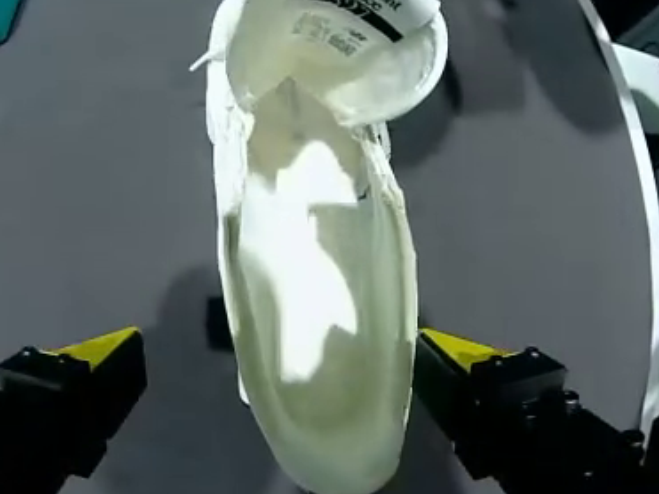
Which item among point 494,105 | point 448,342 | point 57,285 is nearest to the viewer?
point 448,342

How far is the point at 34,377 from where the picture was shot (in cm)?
5.9

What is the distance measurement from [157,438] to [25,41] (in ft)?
1.165

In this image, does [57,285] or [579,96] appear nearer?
[57,285]

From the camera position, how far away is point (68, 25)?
0.226m

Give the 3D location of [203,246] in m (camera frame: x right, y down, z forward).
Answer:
(-0.080, 0.000, 0.231)

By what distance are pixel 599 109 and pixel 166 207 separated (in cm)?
39.1

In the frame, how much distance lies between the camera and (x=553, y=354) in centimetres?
25.5

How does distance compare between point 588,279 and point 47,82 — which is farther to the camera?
point 588,279

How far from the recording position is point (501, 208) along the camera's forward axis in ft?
0.841

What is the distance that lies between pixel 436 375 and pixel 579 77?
0.343 meters

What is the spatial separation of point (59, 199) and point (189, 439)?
19.4cm

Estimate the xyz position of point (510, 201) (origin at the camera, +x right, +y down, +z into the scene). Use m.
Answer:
(0.136, -0.030, 0.258)

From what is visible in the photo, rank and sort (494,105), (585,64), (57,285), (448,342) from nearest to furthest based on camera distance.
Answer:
(448,342), (57,285), (494,105), (585,64)

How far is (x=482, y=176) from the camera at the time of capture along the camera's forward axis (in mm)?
256

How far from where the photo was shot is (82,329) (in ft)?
0.712

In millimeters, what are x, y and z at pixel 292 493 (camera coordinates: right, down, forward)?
(-21, 177, 226)

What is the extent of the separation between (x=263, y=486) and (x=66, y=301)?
0.622ft

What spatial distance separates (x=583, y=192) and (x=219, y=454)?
0.346 metres

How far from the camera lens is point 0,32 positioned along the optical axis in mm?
202

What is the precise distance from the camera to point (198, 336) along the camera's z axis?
22.7cm

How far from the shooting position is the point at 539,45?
27.6cm

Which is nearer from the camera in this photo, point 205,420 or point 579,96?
point 205,420
